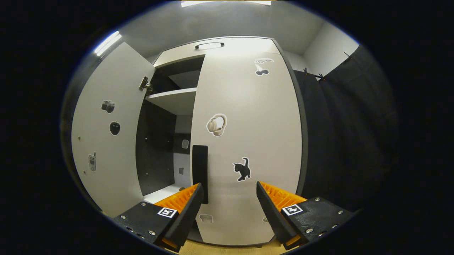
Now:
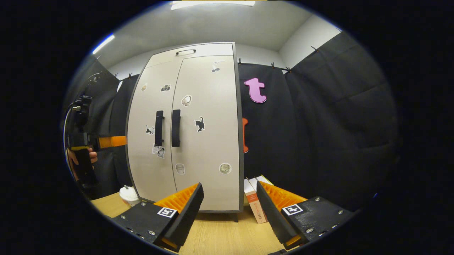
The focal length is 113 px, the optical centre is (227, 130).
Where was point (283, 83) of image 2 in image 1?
[320, 93]
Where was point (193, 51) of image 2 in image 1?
[221, 44]
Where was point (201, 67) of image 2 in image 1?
[238, 66]
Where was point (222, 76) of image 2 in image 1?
[274, 80]
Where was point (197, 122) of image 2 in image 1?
[239, 163]
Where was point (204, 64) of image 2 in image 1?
[242, 63]
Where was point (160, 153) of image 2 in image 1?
hidden
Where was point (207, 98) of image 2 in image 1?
[256, 121]
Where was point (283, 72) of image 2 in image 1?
[317, 79]
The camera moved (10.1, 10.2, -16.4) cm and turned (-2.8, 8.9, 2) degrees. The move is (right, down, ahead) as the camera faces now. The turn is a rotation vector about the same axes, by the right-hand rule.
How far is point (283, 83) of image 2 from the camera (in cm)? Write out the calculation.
Same point in image 1: (320, 93)
Lens distortion: too large to triangulate
Depth by eye: about 93.1 cm
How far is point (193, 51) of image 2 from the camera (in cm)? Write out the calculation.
Same point in image 1: (221, 44)
Lens distortion: too large to triangulate
Depth by eye: about 45.4 cm
